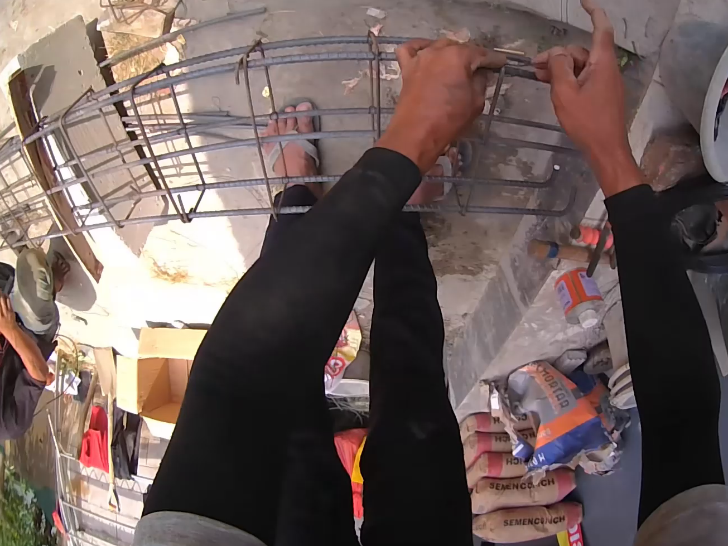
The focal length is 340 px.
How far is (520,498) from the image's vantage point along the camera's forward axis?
3.686ft

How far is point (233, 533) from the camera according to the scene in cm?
12.7

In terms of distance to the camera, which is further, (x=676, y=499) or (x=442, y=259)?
(x=442, y=259)

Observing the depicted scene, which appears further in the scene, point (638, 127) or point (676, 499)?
point (638, 127)

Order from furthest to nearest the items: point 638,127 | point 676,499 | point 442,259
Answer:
point 442,259, point 638,127, point 676,499

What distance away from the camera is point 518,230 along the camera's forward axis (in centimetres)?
80.9

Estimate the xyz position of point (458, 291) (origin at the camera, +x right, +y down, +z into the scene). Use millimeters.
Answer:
(310, 59, 1101)

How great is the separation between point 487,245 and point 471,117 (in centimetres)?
66.5

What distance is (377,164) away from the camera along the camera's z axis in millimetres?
269

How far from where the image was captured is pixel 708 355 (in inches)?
6.90

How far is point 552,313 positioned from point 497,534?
1042mm

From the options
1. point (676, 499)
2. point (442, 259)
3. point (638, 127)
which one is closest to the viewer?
point (676, 499)

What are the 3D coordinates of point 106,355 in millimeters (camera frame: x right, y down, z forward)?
(-1378, 389, 1391)

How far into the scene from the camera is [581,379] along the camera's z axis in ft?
2.964

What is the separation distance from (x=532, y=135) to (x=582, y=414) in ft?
2.629

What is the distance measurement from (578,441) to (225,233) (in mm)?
1172

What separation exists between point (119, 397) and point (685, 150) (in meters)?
1.845

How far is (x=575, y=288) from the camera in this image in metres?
0.619

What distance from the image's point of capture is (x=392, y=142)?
0.912 ft

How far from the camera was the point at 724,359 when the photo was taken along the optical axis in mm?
490

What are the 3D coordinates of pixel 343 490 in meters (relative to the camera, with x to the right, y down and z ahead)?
(-0.041, 0.334, 0.455)

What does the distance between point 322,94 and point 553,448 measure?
3.518 feet
